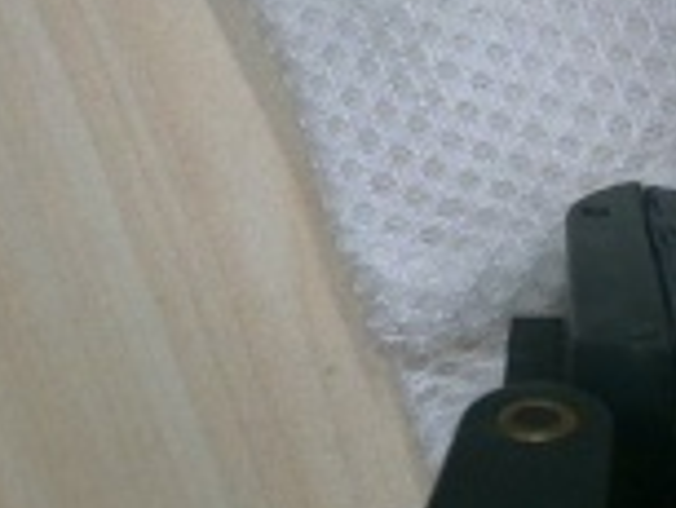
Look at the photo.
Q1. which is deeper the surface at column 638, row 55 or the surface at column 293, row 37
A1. surface at column 293, row 37

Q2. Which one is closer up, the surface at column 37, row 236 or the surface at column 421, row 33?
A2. surface at column 421, row 33

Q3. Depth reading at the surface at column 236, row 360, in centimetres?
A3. 12.4

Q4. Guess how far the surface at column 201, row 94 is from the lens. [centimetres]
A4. 13.1

